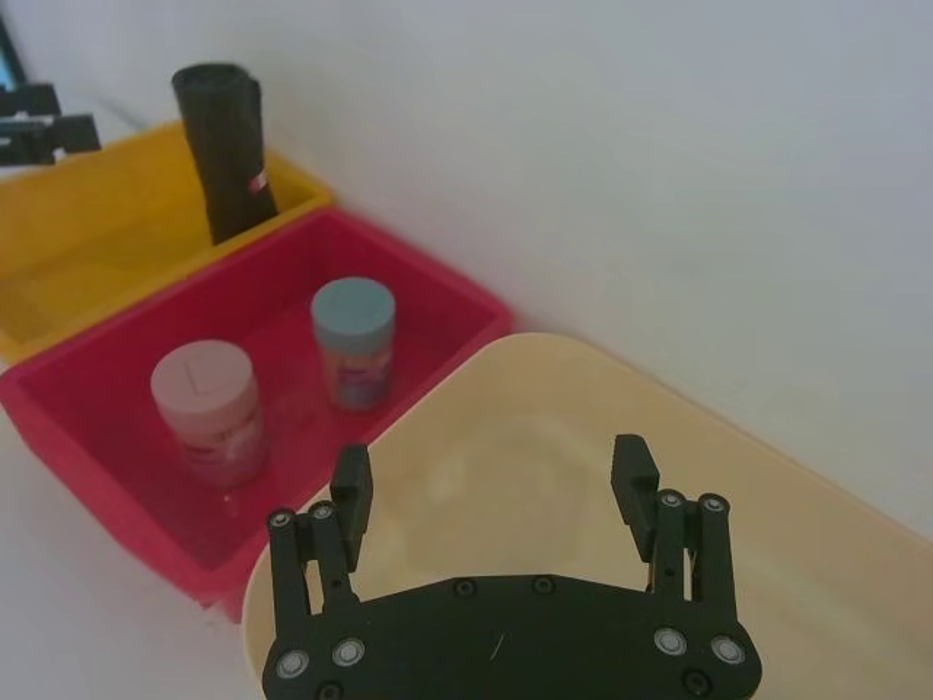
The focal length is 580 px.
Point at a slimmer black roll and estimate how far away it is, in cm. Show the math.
Pixel: (219, 95)
Edge pixels: (210, 63), (252, 226)
Size in pixels = √((252 - 210)² + (226 - 63)²) = 168 px
Real size ≈ 10.6 cm
Distance = focal length · real size / size in pixels = 580 · 10.6 / 168 = 36.6 cm
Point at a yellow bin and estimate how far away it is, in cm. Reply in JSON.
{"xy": [105, 226], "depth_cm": 47.0}
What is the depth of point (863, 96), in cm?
21.4
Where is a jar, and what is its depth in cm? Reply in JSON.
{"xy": [206, 393], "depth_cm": 28.7}
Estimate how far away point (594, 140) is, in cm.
29.4
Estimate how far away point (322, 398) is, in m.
0.389
